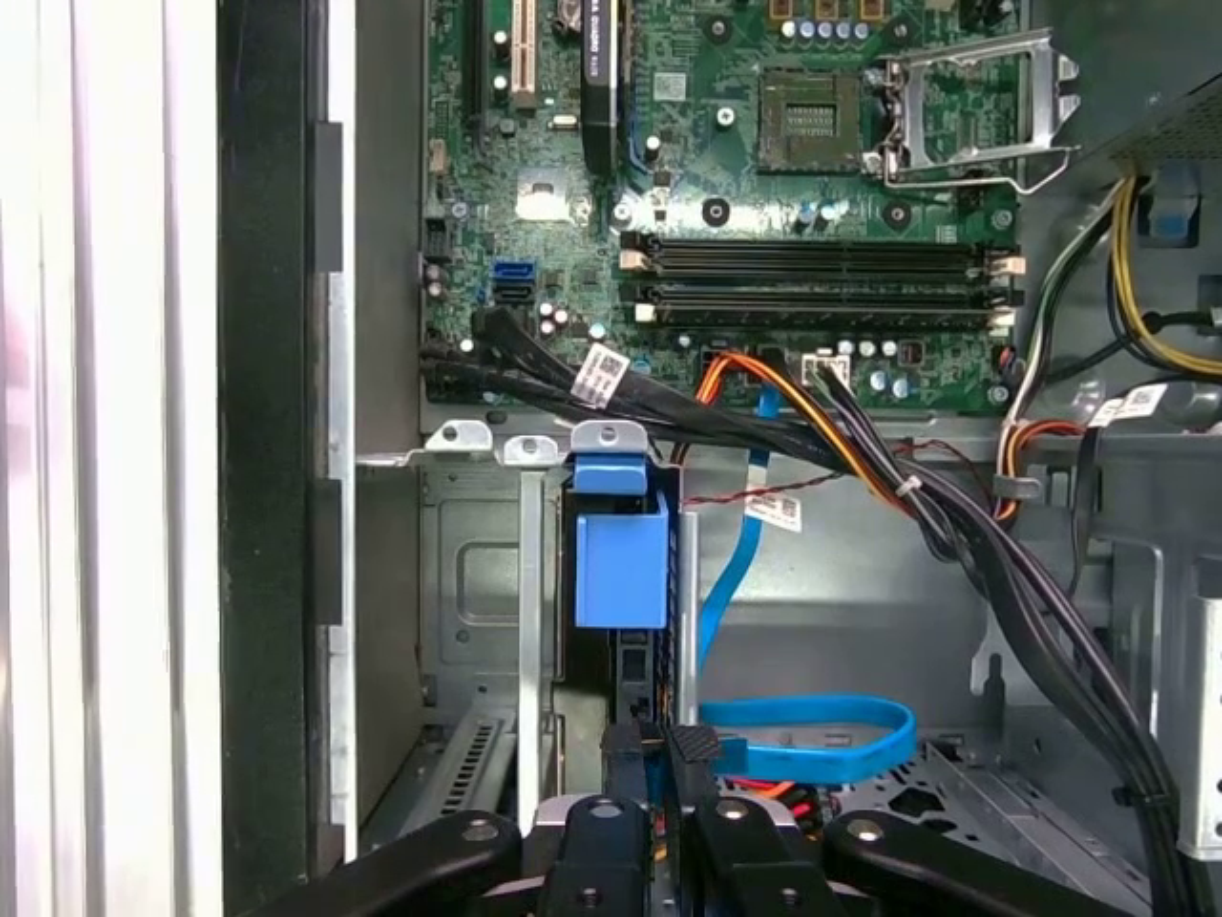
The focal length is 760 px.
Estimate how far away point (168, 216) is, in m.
0.332
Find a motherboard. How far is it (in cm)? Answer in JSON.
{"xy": [659, 182], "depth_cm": 31.1}
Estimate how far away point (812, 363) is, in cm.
29.2
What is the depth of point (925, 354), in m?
0.308
